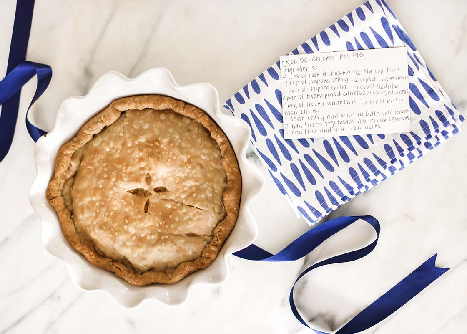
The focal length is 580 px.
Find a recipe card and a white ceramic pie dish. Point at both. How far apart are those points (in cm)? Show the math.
Recipe card: pixel (345, 93), depth ≈ 71.6 cm
White ceramic pie dish: pixel (70, 127), depth ≈ 66.9 cm
Offset in the image plane ≈ 33.2 cm
Depth offset = 71.6 − 66.9 = 4.7 cm
Total distance = √(offset in the image plane² + depth offset²) = √(33.2² + 4.7²) = 33.5 cm
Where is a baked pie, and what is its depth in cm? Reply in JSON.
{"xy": [147, 189], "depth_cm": 66.6}
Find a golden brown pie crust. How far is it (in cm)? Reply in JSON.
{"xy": [69, 173], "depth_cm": 67.6}
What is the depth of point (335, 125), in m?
0.719
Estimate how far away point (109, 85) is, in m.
0.651
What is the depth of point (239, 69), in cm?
73.4
